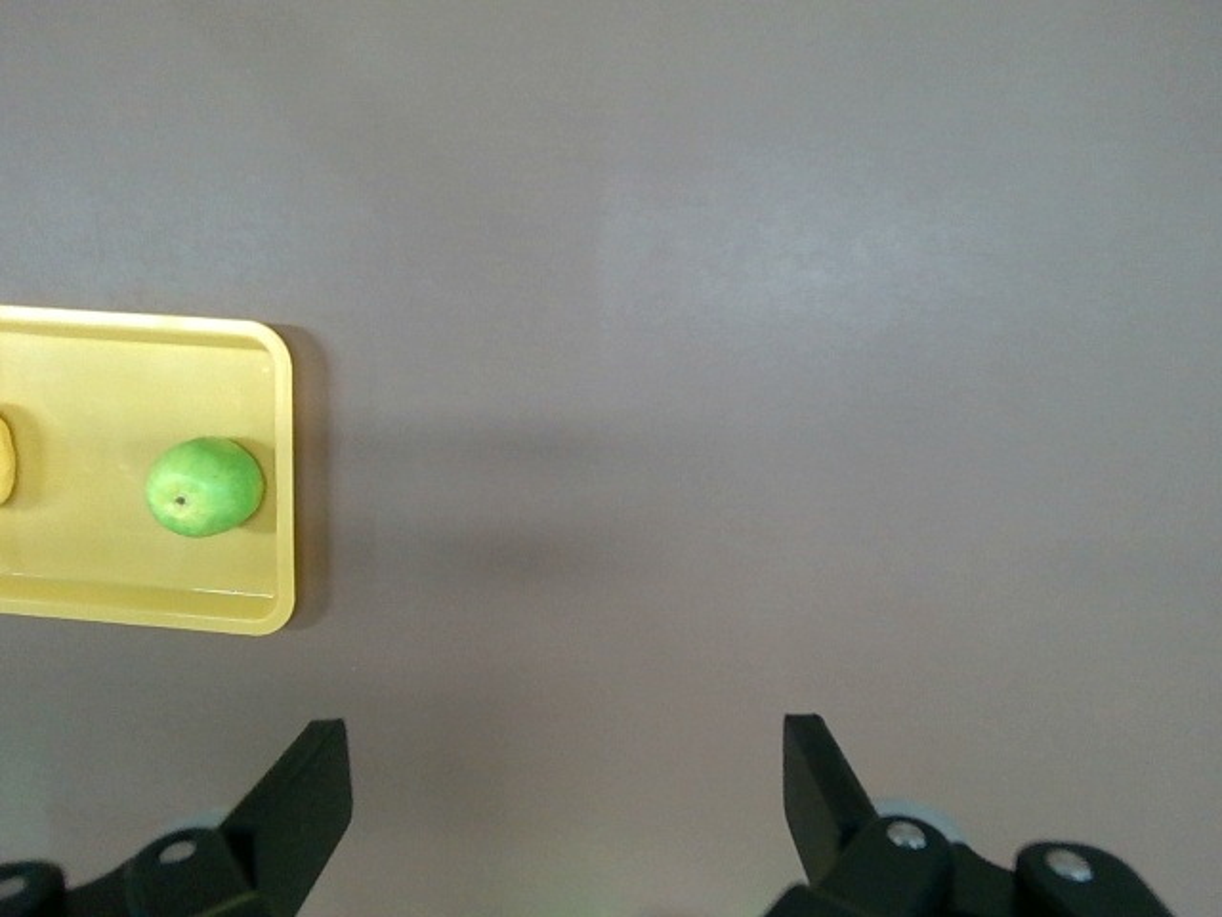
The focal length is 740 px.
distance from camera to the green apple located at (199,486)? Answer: Around 55.5 cm
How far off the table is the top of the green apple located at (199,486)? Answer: Around 8.1 cm
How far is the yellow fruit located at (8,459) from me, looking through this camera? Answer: Around 62.3 cm
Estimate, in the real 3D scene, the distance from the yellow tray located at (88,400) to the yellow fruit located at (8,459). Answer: Around 8.2 cm
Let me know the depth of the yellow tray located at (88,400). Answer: Around 62.8 cm
